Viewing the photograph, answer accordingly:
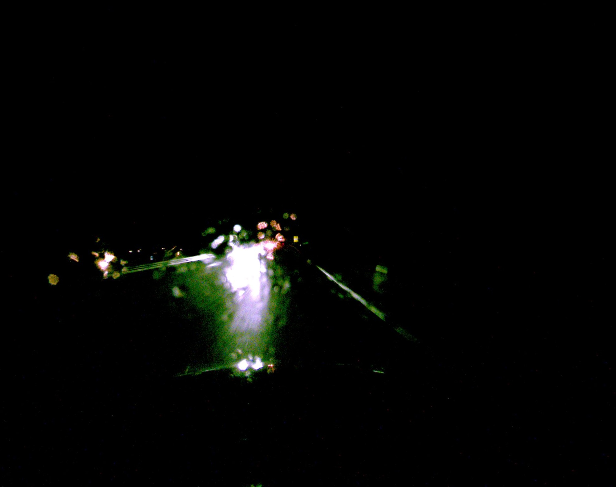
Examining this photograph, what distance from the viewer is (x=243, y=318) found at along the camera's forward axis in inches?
254

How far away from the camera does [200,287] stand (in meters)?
10.7

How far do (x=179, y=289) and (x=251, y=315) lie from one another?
4971mm

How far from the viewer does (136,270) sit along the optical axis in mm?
11607

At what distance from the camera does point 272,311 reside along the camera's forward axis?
6.87m

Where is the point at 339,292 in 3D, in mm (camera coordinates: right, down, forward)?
(954, 1472, 9572)

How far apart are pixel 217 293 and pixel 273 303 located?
2.30 m

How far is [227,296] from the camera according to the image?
9023 millimetres

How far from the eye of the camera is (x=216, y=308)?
282 inches

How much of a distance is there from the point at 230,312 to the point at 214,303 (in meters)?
1.06

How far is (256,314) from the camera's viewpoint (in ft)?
21.7

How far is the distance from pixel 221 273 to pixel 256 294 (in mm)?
7203

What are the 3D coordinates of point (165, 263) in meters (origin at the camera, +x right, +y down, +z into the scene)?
(-7.30, 1.01, 15.25)

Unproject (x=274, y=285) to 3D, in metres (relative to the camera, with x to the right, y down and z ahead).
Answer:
(-1.19, 1.49, 11.12)

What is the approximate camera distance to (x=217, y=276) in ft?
46.7

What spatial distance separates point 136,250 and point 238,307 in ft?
21.9

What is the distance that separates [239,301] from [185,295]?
1913 mm

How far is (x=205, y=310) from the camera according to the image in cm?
688
